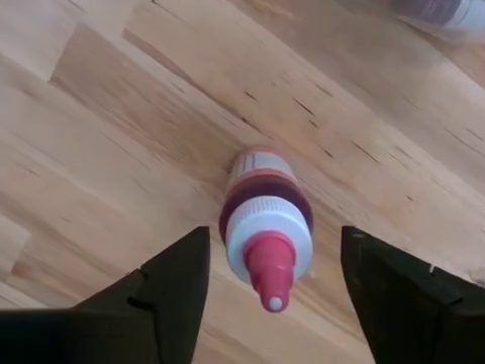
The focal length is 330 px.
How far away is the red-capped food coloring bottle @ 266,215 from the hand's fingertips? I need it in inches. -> 0.8 in
